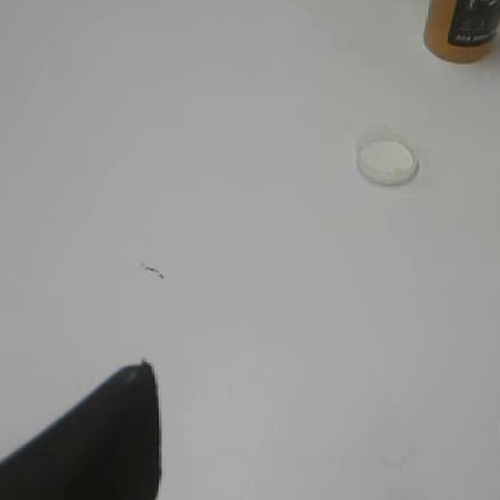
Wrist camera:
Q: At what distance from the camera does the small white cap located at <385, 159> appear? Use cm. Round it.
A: Around 44 centimeters.
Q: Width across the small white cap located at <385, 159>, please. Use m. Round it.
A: 0.04 meters
